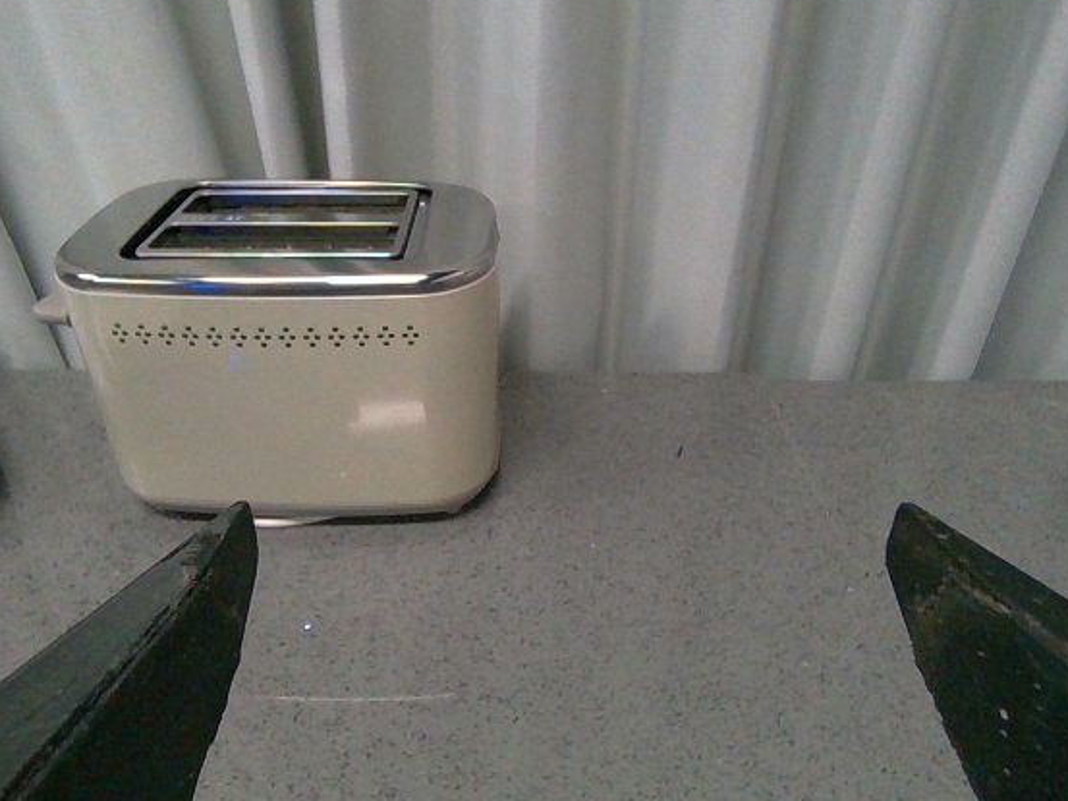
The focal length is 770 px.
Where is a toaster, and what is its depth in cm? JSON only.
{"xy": [288, 336], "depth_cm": 41.5}
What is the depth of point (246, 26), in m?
0.529
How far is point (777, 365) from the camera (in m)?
0.691
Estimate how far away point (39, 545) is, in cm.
48.4
